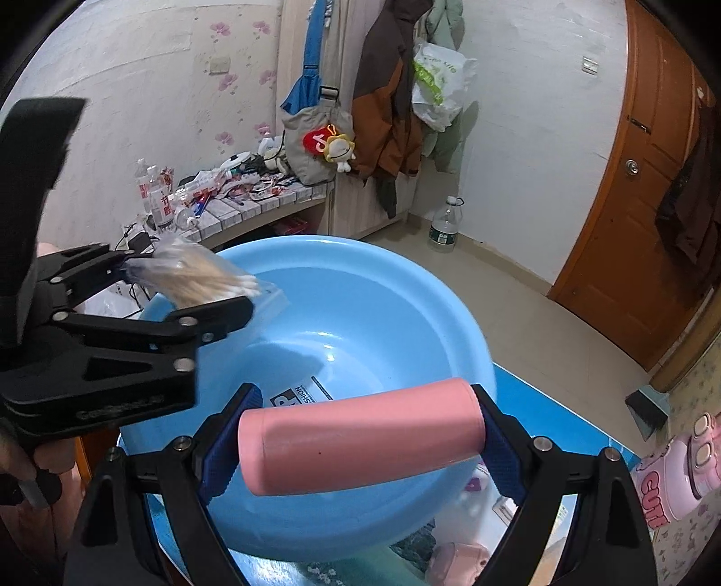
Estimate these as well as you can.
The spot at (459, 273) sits 139 cm from the camera.
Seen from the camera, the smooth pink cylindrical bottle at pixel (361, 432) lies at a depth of 8 cm.
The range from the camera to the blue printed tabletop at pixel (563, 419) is 23 cm.
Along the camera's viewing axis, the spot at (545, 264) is 127 cm out.
